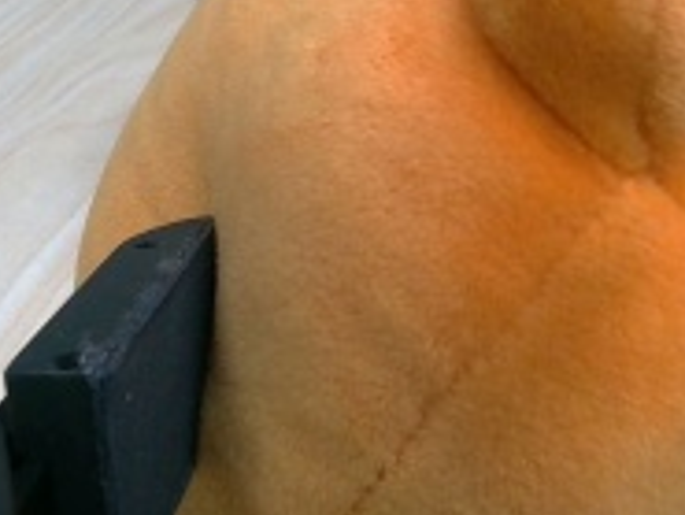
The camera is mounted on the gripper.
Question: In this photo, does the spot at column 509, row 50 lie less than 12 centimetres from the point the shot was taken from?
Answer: yes

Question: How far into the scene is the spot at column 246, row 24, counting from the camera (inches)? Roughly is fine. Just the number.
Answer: 3

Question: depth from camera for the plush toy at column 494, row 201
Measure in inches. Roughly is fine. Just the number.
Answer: 3

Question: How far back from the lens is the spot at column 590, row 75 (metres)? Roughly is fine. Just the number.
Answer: 0.07

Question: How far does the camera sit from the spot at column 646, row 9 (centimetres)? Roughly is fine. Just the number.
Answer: 6

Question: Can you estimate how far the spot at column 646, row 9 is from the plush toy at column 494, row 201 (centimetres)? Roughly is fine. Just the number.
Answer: 2

